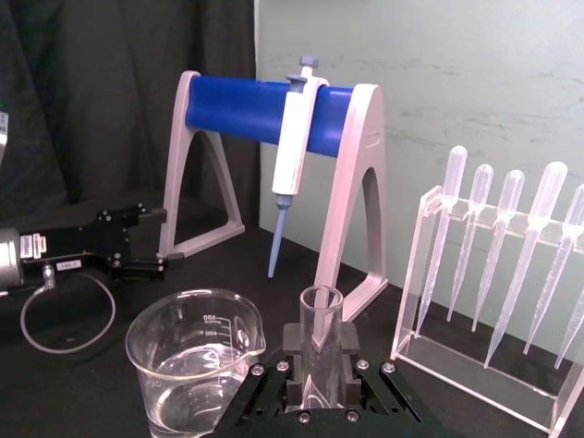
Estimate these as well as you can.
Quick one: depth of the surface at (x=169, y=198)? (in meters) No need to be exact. 0.55 meters
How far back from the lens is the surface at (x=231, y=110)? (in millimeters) 462 millimeters
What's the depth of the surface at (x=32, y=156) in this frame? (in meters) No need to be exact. 0.70 meters
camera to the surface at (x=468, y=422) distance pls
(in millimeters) 332 millimeters
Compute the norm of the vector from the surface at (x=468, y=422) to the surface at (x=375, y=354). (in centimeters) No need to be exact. 11 centimeters
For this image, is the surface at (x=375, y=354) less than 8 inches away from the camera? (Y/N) N
